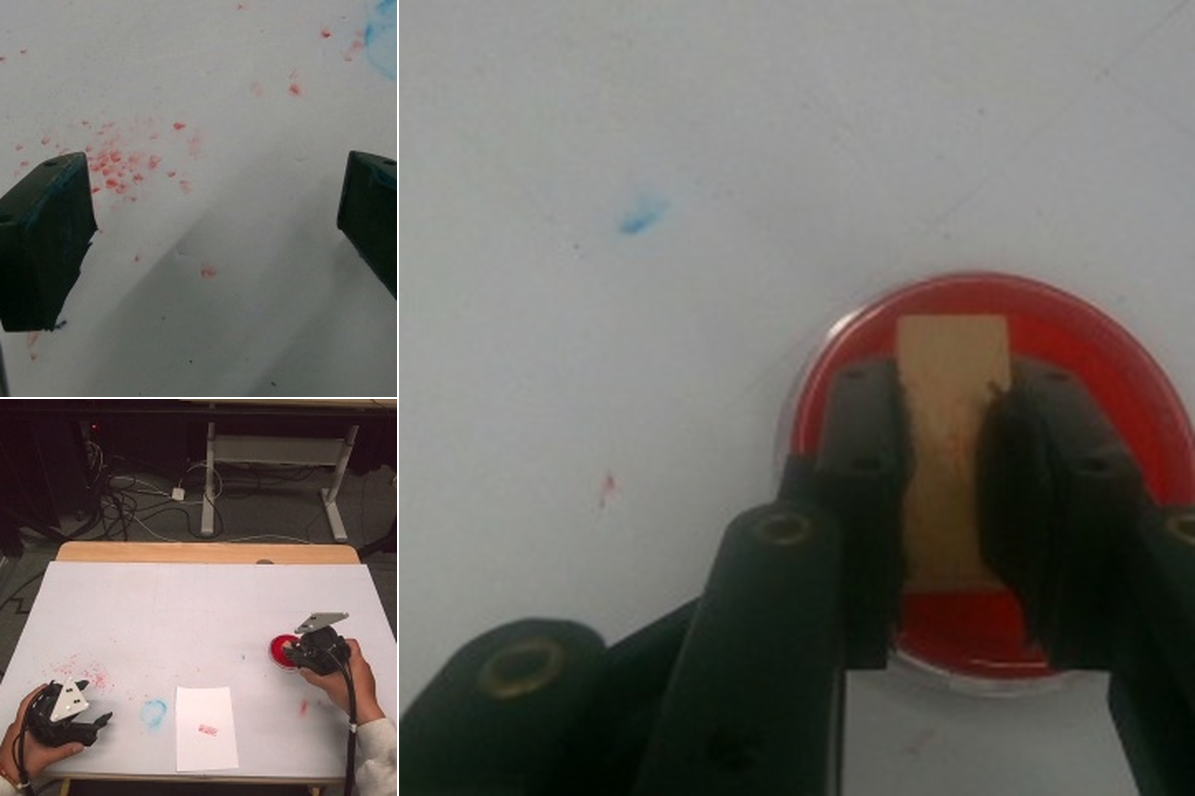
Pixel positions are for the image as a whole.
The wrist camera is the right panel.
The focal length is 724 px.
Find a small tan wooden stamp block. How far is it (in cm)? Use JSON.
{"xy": [951, 389], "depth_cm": 9.9}
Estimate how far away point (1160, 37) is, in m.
0.20
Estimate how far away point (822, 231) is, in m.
0.16
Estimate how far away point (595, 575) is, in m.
0.13
